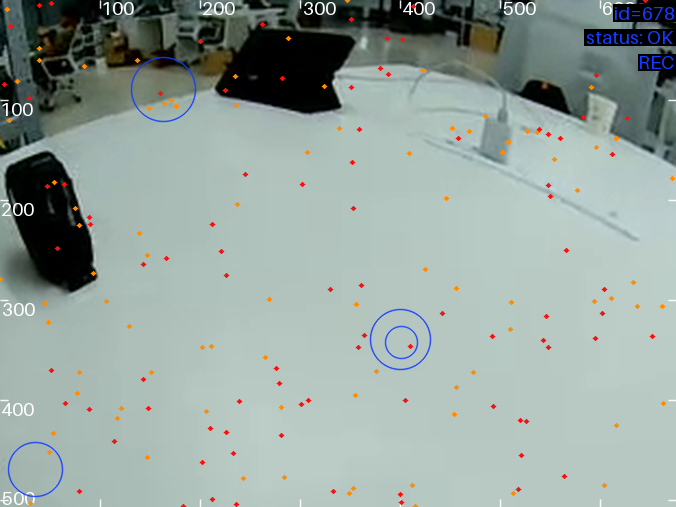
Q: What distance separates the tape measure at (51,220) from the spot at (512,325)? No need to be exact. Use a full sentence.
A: The spot at (512,325) lies at a distance from the tape measure at (51,220) of about 335 millimetres.
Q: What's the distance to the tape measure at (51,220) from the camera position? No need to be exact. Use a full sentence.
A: The tape measure at (51,220) is at a depth of 288 millimetres.
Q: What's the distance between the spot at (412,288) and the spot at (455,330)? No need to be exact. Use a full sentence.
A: A string stretched from the spot at (412,288) to the spot at (455,330) would measure 47 millimetres.
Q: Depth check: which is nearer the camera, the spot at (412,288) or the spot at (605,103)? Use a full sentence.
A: Between the spot at (412,288) and the spot at (605,103), the one that comes first in depth is the spot at (412,288).
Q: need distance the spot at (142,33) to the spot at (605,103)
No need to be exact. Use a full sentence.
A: Taking depth into account, the spot at (142,33) and the spot at (605,103) are 4573 millimetres apart.
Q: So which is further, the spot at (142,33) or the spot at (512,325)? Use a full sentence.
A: Of the spot at (142,33) and the spot at (512,325), the one farther from the camera is the spot at (142,33).
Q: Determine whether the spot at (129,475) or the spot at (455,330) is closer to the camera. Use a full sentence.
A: For the spot at (129,475) versus the spot at (455,330), closer to the camera is the spot at (129,475).
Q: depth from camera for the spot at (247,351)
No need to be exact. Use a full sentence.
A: From the viewpoint of this photo, the spot at (247,351) is 256 millimetres away.
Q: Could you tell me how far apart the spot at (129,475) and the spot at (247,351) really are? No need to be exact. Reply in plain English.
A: Straight-line distance, the spot at (129,475) to the spot at (247,351): 99 millimetres.
